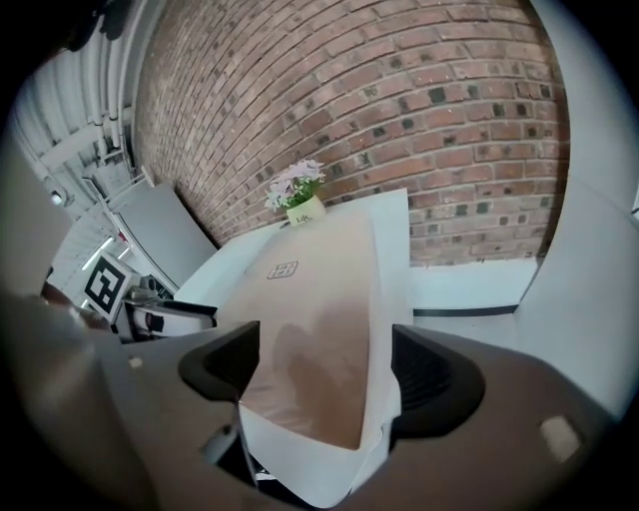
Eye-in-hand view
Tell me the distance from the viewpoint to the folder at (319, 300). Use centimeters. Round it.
14
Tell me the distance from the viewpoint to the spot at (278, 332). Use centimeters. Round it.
13
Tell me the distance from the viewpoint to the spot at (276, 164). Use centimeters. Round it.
55
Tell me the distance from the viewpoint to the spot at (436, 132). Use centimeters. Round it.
29
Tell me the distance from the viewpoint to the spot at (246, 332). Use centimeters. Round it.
7
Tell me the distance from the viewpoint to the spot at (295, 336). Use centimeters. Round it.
13
